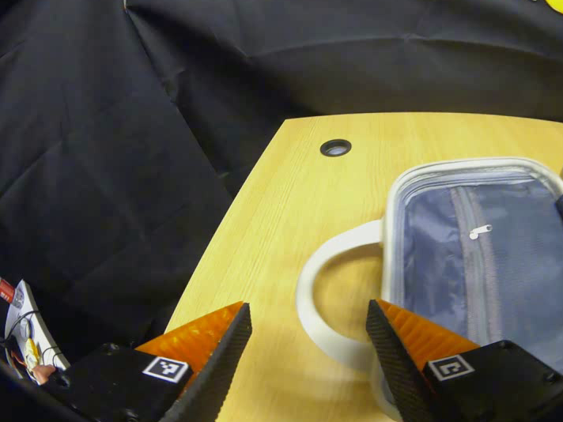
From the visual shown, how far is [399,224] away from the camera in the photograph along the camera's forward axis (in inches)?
7.07

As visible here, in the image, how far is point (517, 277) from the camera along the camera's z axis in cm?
11.9

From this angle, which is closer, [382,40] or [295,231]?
[295,231]

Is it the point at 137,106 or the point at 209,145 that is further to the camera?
the point at 209,145

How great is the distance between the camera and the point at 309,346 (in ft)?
0.542

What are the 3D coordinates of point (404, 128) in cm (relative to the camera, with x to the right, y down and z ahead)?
(20.2, -15.7, 36.0)

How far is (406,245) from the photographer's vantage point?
17.4 cm

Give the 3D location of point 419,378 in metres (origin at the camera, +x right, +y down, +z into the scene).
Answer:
(0.044, 0.067, 0.058)

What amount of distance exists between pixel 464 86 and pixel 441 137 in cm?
15.2

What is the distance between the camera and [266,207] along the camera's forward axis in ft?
0.993

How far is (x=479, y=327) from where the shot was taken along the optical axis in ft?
0.368

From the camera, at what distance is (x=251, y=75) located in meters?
0.436

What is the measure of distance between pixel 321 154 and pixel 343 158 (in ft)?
0.122

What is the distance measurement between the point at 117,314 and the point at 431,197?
880 millimetres

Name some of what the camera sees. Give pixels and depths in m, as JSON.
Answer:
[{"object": "open suitcase", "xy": [505, 261], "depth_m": 0.134}]

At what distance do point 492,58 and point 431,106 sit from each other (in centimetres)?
17.7

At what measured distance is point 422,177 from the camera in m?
0.190

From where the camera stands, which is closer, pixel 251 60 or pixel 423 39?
pixel 423 39
